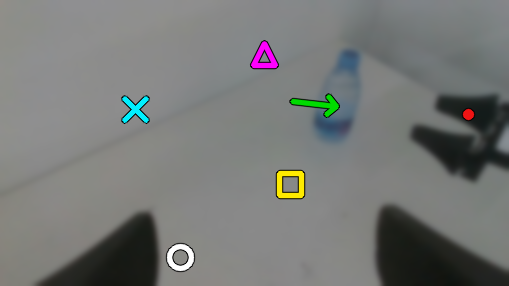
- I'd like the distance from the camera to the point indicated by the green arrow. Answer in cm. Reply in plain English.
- The camera is 56.1 cm from the point indicated by the green arrow.
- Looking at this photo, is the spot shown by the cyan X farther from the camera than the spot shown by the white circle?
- Yep
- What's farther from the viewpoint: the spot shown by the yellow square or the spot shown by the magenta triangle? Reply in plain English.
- The spot shown by the magenta triangle, it's more distant.
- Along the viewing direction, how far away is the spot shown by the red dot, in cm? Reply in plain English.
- Depth: 47.2 cm.
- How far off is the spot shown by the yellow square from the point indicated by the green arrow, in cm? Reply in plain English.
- They're about 14.4 cm apart.
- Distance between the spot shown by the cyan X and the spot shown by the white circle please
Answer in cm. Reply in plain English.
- They're about 27.8 cm apart.
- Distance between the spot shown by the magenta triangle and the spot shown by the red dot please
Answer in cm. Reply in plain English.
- ~41.4 cm
